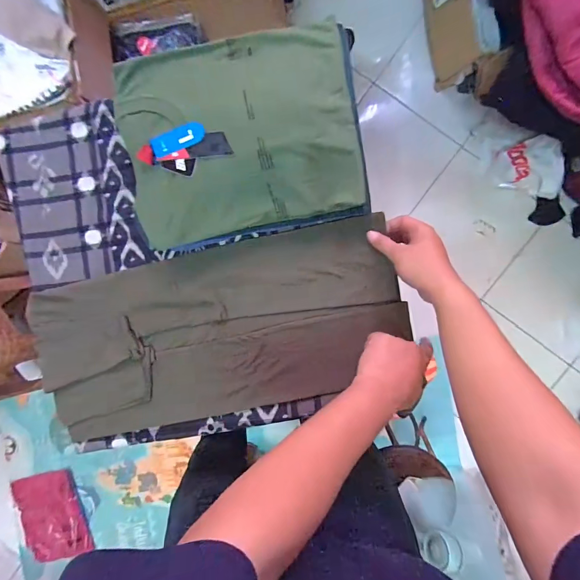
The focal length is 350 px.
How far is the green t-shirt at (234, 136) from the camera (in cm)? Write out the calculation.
Endpoints: (127, 152), (355, 105)
Actual size ≈ 34.6 cm
Size in pixels = sqrt((355 - 127)^2 + (152 - 105)^2) = 233 px
Depth = focal length * actual size / size in pixels = 350 * 34.6 / 233 = 52.0 cm
